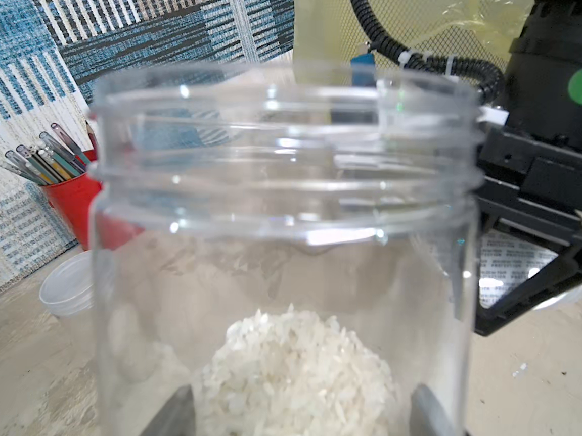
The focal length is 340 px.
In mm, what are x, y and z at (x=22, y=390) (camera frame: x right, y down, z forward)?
(-261, 156, 363)

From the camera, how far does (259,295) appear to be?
69 millimetres

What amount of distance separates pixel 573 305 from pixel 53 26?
0.691 metres

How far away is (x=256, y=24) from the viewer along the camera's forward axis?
2.294 ft

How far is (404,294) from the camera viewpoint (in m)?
0.093

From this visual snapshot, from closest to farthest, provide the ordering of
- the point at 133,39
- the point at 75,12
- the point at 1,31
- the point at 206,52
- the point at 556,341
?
1. the point at 556,341
2. the point at 1,31
3. the point at 75,12
4. the point at 133,39
5. the point at 206,52

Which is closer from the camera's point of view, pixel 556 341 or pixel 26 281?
pixel 556 341

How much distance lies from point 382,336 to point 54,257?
625 mm

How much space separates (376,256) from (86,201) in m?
0.507

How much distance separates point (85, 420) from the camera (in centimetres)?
32.3

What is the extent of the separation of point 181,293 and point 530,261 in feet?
0.511

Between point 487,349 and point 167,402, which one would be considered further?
point 487,349

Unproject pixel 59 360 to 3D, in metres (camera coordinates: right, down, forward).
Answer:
(-0.236, 0.135, 0.376)

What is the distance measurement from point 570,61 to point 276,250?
0.143m

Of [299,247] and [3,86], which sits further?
[3,86]

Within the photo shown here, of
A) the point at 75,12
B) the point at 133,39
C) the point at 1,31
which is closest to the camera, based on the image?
the point at 1,31

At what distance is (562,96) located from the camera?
0.129 m

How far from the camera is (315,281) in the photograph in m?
0.071

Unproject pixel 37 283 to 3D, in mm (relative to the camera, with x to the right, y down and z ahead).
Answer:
(-322, 76, 461)

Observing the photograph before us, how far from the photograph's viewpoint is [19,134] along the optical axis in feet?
1.635

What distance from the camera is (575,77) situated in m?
0.125

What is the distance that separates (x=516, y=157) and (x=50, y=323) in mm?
482

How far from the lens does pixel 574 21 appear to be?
0.123 meters
